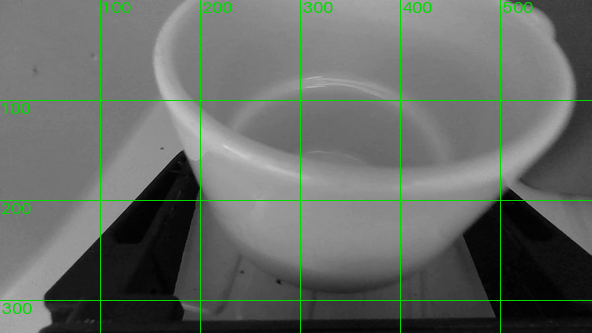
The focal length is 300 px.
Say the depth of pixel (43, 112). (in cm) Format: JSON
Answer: {"result_cm": 14.4}
